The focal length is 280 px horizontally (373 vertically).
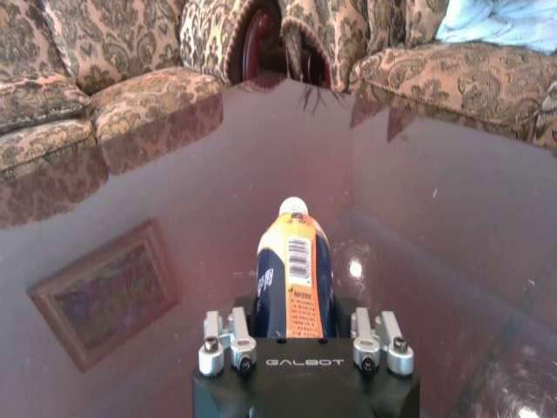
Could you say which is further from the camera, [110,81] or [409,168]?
[110,81]

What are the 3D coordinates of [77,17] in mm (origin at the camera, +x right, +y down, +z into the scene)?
(-941, -674, 1295)

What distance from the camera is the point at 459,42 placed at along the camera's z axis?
0.949 m

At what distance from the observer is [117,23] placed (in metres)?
1.369

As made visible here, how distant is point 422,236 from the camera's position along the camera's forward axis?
1.048ft

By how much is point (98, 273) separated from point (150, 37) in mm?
1394

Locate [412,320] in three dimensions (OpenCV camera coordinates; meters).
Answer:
(0.116, 0.072, 0.250)

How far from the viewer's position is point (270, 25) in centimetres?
122.0

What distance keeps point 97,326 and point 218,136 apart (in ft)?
1.253

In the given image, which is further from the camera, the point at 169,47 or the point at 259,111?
the point at 169,47

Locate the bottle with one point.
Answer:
(291, 274)

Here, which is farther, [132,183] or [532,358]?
[132,183]

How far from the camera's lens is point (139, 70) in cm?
145.0

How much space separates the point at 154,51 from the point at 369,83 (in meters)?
1.125

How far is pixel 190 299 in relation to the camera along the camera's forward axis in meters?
0.305

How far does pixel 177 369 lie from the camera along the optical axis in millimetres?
250

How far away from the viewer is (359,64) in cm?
104.7

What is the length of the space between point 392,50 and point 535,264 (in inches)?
35.49
